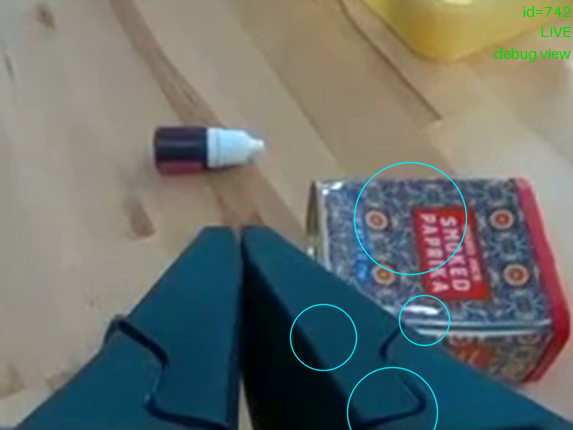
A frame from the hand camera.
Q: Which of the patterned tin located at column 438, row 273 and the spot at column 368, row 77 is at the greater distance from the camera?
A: spot at column 368, row 77
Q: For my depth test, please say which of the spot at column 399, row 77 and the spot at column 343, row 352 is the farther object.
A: spot at column 399, row 77
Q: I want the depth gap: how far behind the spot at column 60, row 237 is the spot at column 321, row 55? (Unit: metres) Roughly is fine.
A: 0.07
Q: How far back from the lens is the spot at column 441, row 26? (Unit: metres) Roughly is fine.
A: 0.39
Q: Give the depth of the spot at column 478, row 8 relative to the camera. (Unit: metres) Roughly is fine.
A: 0.38
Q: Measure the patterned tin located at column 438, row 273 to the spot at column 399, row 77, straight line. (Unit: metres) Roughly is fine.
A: 0.14
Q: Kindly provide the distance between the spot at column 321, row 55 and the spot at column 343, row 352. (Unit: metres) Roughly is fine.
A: 0.34
